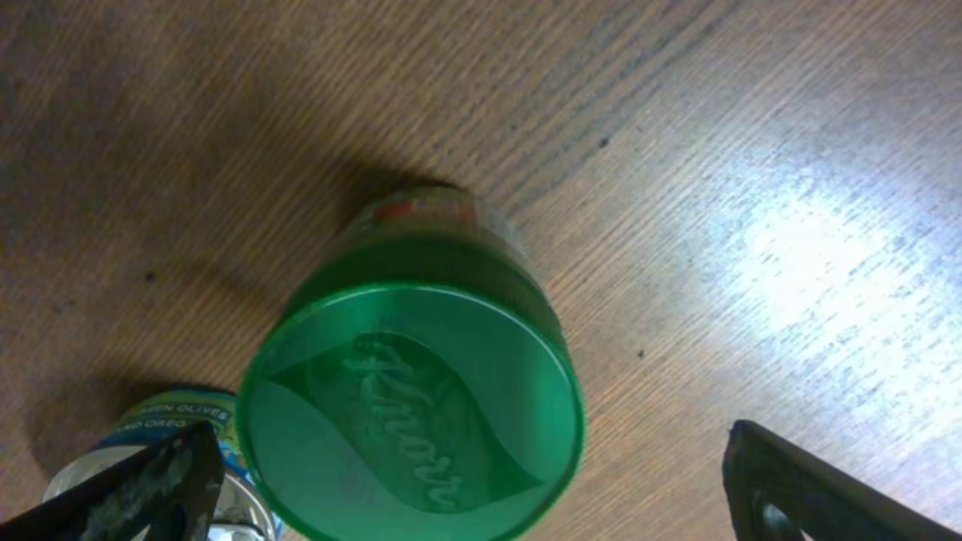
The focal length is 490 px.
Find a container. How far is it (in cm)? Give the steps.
Pixel: (412, 411)
Endpoints: (251, 364), (570, 364)
Apparent size = 570 - 251 = 319 px
True size ≈ 5.8 cm
Depth = focal length * true size / apparent size = 490 * 5.8 / 319 = 8.9 cm
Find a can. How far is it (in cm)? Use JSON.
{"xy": [155, 418], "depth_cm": 16.3}
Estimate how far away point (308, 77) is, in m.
0.146
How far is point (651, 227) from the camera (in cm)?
16.7
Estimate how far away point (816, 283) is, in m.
0.178
